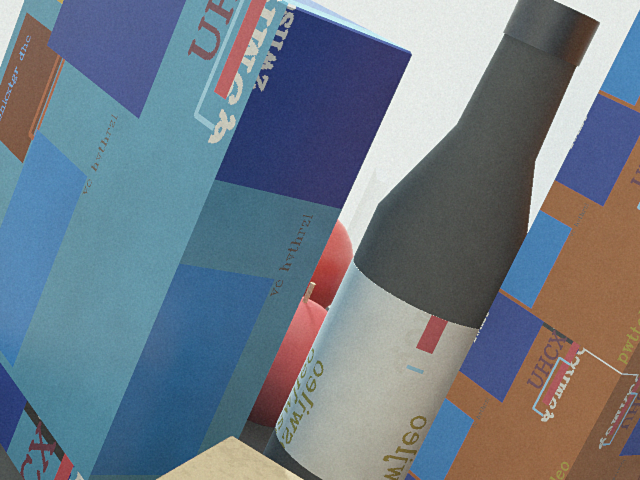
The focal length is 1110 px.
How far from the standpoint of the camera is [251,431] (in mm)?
524

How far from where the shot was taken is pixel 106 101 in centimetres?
40.1

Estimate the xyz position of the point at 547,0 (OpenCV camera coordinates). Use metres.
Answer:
(0.079, -0.083, 0.385)

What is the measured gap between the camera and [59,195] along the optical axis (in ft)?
1.36

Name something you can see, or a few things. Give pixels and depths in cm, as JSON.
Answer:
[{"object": "bottle", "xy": [431, 266], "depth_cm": 39.2}]

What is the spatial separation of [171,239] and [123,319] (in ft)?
0.11

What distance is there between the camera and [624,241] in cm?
36.5

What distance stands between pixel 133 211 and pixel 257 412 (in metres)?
0.17

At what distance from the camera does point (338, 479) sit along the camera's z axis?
0.41m

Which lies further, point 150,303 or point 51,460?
point 51,460

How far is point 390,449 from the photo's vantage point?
410 mm

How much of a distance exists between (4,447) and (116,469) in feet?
0.20

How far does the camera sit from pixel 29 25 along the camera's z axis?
452 mm

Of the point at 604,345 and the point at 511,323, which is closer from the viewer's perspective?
the point at 604,345

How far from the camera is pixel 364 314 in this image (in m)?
0.40

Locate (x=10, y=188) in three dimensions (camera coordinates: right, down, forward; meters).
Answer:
(-0.123, -0.021, 0.444)

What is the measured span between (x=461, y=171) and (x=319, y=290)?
0.921 ft

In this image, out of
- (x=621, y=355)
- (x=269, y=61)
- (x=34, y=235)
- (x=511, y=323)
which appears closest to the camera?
(x=269, y=61)
